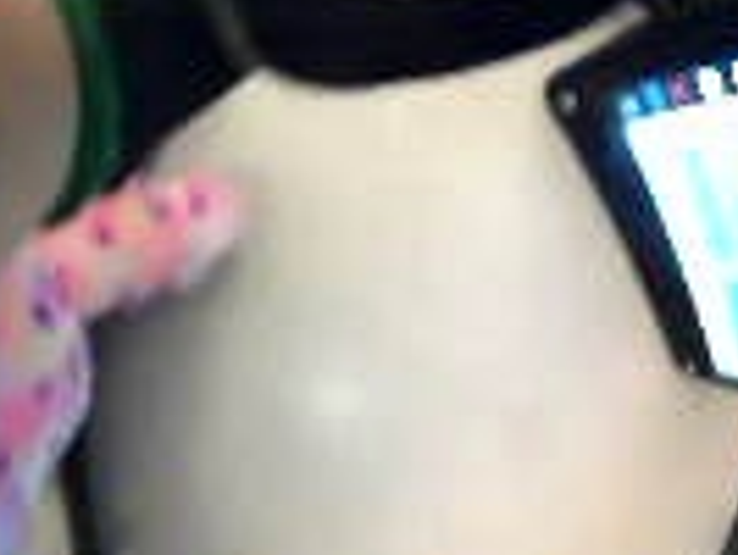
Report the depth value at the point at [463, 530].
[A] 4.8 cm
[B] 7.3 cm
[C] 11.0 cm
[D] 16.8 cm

[C] 11.0 cm

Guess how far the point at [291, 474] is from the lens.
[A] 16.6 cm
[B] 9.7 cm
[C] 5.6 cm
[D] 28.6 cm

[B] 9.7 cm

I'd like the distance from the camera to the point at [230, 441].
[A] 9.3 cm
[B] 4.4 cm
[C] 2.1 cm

[A] 9.3 cm

